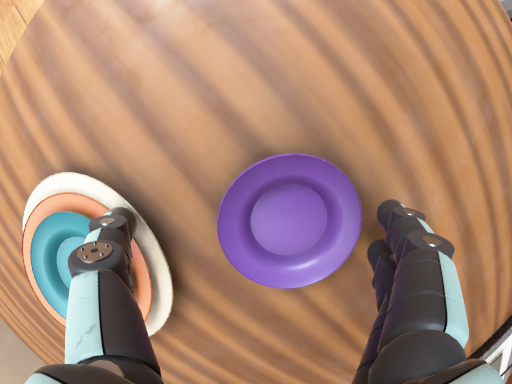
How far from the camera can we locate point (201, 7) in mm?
132

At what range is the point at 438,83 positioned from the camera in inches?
5.67

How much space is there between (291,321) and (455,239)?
0.19 m

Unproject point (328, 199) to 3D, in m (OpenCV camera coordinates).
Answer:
(0.049, 0.005, 0.160)

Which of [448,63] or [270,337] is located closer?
[448,63]

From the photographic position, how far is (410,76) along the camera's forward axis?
0.14 metres

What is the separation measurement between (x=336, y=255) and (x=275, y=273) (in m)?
0.05

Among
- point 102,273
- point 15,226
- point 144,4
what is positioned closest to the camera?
point 102,273

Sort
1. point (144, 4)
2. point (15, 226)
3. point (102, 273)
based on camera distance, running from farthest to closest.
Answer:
1. point (15, 226)
2. point (144, 4)
3. point (102, 273)

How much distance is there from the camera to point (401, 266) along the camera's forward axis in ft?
0.25

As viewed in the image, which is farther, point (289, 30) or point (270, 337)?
point (270, 337)

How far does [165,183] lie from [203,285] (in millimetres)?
92

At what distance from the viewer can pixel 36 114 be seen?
149mm

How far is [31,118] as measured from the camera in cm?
14.9

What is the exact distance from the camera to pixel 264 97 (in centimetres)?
15.1

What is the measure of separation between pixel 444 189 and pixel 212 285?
0.725 feet

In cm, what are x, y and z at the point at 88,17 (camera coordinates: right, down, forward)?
(-13.9, -14.5, 12.8)

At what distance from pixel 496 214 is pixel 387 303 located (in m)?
0.23

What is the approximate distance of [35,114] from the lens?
149 millimetres

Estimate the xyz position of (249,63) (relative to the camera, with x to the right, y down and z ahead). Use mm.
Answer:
(-4, -85, 145)

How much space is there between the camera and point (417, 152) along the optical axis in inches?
6.31

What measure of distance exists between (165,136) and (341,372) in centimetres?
33.0

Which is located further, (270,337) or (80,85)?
(270,337)
